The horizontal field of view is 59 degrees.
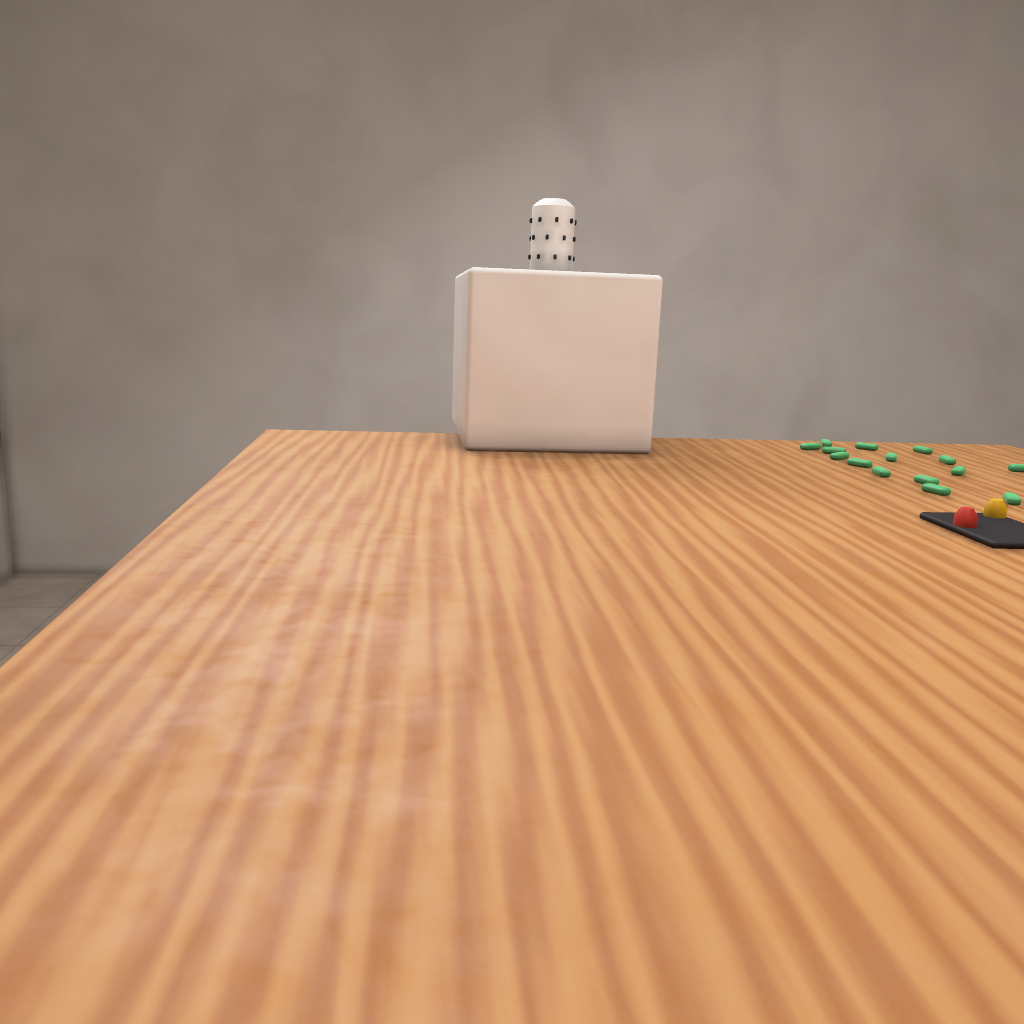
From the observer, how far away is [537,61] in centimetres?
293.2

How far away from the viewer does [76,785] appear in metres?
0.39

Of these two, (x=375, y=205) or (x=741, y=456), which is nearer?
(x=741, y=456)

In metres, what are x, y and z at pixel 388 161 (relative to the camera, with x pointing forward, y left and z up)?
(2.947, 0.402, 1.140)

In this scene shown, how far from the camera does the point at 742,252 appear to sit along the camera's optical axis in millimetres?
3143

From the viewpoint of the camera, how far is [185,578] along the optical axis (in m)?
0.67

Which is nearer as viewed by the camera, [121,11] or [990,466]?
[990,466]

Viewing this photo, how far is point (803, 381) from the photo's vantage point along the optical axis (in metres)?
3.27

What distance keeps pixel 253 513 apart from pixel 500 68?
2.50 meters

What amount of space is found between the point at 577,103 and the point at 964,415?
1.81 meters

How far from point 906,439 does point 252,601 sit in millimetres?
3212

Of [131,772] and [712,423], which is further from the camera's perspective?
[712,423]

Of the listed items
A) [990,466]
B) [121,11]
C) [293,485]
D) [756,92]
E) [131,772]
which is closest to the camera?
[131,772]

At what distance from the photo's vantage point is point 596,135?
300.3 cm

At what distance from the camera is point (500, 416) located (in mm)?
1311

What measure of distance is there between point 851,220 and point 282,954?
10.969 feet

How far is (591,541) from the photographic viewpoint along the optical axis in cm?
82.8

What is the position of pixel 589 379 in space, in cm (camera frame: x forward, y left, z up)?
(131.4, -11.2, 19.2)

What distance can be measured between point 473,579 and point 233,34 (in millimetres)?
2745

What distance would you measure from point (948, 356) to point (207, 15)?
2762 mm

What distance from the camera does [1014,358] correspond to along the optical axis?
3.34m

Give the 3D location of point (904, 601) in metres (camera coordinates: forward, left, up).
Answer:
(0.684, -0.296, -0.068)

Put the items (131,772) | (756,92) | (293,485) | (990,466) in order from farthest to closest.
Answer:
(756,92) > (990,466) > (293,485) > (131,772)
